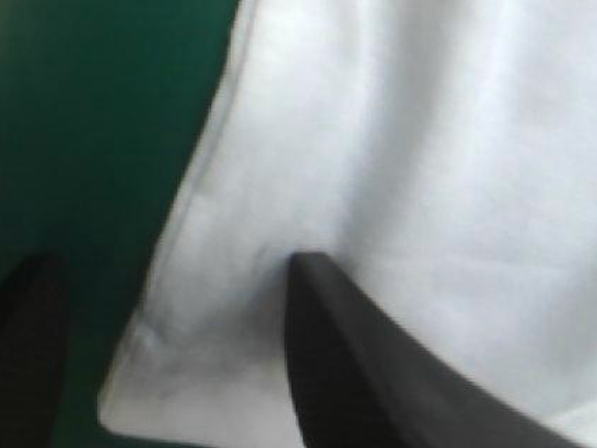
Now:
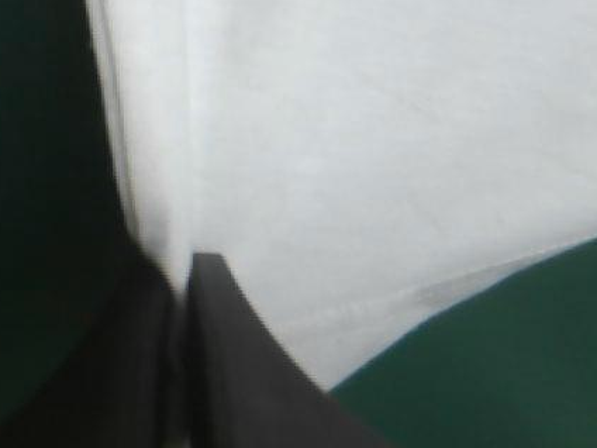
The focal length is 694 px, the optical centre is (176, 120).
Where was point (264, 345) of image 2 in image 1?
on the gripper
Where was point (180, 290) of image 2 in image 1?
on the gripper
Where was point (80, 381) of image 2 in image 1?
on the gripper
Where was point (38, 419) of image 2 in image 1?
on the gripper
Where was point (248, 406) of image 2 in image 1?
on the gripper
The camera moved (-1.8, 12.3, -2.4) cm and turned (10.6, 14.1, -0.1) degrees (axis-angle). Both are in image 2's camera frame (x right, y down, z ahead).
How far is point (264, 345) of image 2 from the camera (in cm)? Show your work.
In image 1: it moves with the camera, so can't triangulate
Depth ≈ 8.6 cm
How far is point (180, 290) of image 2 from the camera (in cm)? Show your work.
In image 1: it moves with the camera, so can't triangulate
Depth ≈ 12.2 cm
